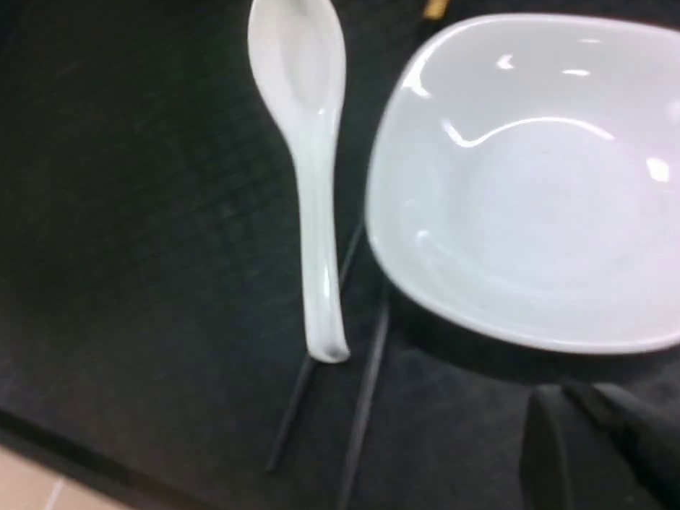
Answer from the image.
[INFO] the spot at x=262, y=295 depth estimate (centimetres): 28.0
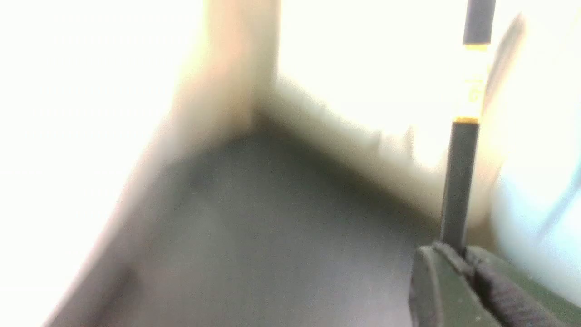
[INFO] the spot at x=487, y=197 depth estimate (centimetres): 30.1
